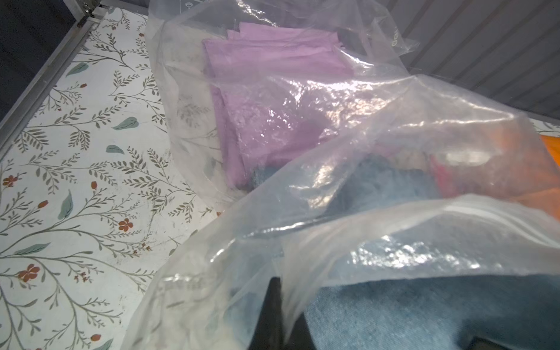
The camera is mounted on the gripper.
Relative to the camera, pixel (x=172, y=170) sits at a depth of 0.273 m.
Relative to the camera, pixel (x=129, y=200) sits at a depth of 0.250 m.
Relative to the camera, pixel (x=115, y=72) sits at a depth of 0.308 m.
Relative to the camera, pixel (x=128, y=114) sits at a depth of 0.289 m.
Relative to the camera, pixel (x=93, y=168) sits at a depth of 0.255 m.
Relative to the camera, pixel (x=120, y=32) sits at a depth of 0.336 m.
